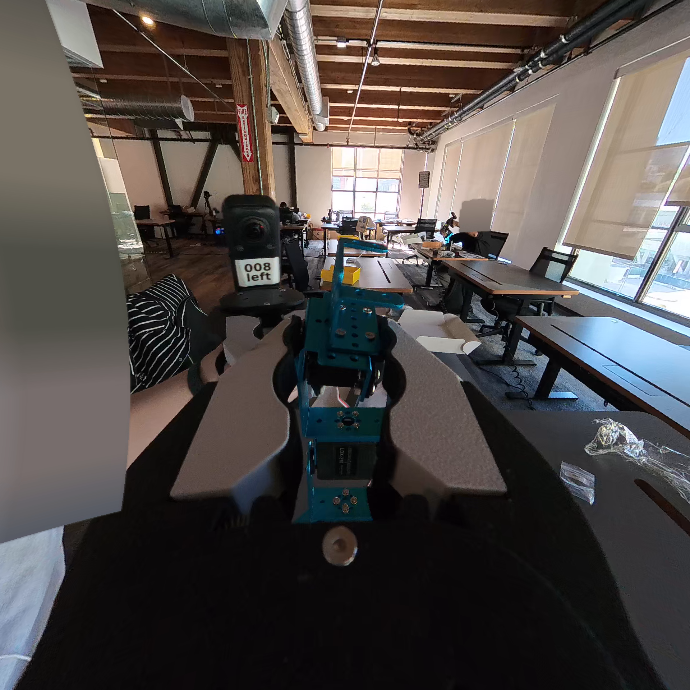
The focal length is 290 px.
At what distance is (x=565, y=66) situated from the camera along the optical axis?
4087mm

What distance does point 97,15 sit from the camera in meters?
3.703

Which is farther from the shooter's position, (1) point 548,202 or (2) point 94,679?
(1) point 548,202

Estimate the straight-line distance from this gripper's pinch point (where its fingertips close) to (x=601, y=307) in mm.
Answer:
4881

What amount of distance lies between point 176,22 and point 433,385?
10.401 ft

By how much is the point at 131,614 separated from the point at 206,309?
4.243 metres

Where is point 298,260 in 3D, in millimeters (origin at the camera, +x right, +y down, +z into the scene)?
(-457, -834, 2866)

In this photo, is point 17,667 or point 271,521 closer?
point 271,521

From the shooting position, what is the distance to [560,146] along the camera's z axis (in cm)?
422.3

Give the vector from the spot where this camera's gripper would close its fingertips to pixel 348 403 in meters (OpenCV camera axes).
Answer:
(0.010, 0.144, 0.497)

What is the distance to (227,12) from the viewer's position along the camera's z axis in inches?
73.67

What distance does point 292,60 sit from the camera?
436.6cm

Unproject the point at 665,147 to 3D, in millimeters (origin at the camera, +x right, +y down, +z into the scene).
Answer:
(3382, -2083, 3059)

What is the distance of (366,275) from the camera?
8.805ft

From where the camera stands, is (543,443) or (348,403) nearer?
(543,443)

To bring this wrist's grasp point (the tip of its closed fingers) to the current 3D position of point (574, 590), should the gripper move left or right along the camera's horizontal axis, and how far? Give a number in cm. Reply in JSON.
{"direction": "right", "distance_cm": 4.0}

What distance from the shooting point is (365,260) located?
3.261 metres

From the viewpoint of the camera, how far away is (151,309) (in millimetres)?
1327

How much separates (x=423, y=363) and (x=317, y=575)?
69 millimetres

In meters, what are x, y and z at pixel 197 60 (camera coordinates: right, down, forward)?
(-2.426, -4.684, 4.773)

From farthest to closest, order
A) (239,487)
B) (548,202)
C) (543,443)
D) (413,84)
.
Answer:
1. (413,84)
2. (548,202)
3. (543,443)
4. (239,487)

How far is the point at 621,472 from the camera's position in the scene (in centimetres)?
44.2

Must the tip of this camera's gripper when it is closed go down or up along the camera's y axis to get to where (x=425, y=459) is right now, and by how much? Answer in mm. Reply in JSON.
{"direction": "down", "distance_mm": 40}

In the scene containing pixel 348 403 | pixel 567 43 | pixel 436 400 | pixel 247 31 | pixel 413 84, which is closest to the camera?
pixel 436 400

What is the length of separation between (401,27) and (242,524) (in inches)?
211.29

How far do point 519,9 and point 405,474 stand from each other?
195.72 inches

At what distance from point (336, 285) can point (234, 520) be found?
0.089 m
